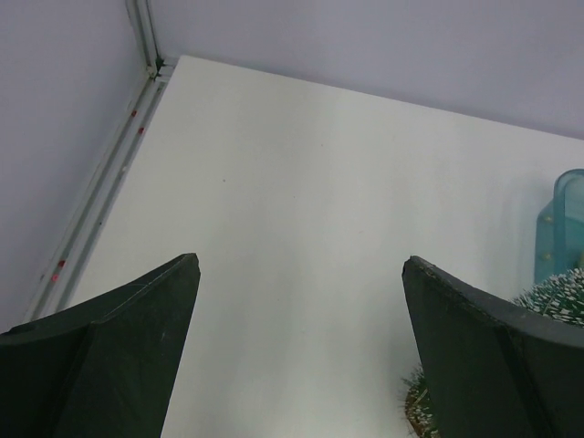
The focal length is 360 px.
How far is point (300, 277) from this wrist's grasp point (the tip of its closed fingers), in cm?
35.5

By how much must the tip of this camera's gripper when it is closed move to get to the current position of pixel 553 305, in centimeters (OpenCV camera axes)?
(13.9, 2.7, 4.2)

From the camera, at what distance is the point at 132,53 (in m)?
0.637

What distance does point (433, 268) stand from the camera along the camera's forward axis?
0.124 meters

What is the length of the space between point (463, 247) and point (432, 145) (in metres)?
0.210

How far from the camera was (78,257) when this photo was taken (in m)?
0.475

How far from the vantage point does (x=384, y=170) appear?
619 millimetres

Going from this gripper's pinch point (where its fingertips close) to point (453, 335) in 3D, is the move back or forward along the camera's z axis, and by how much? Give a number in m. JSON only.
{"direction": "back", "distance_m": 0.050}

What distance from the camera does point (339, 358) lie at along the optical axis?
0.454 metres

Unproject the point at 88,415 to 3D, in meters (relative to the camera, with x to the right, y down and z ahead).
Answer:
(-0.045, 0.042, 0.076)

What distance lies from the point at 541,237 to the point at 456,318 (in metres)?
0.598

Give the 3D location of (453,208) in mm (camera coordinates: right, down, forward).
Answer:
(266, -19, 601)

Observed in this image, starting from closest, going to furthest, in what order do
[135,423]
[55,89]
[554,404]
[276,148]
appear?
[554,404], [135,423], [55,89], [276,148]

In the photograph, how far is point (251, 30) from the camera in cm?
63.6

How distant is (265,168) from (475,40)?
42.1 cm

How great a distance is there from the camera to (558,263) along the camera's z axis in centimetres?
49.8

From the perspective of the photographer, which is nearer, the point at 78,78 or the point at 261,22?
the point at 78,78

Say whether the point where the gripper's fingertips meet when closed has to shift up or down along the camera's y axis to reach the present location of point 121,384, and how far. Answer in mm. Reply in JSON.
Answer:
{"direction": "down", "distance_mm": 22}

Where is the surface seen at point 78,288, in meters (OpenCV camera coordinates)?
(-0.276, 0.087, 0.445)

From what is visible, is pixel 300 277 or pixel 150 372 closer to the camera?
pixel 150 372

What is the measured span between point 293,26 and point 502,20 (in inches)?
13.47

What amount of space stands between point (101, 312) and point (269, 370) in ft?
1.258

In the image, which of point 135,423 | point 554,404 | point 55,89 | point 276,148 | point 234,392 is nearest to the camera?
point 554,404

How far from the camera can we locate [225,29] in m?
0.639

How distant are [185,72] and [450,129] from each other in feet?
1.706

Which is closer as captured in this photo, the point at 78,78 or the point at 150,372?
the point at 150,372

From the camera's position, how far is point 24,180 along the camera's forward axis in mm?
425
